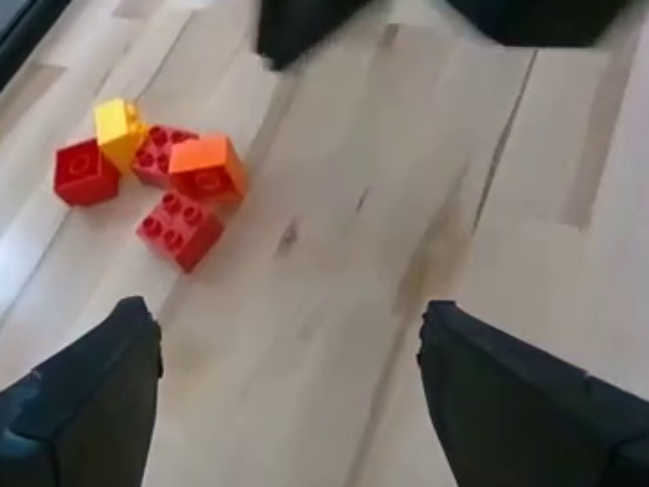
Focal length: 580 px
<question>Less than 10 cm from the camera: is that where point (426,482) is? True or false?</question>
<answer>False.</answer>
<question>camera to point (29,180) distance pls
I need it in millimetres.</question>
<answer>Around 361 mm.</answer>
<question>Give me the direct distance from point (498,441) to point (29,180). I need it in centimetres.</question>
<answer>Around 36 cm.</answer>
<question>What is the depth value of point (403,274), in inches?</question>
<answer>Around 11 in.</answer>
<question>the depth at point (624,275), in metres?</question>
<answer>Around 0.26 m.</answer>
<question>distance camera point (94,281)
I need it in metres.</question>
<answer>Around 0.31 m.</answer>
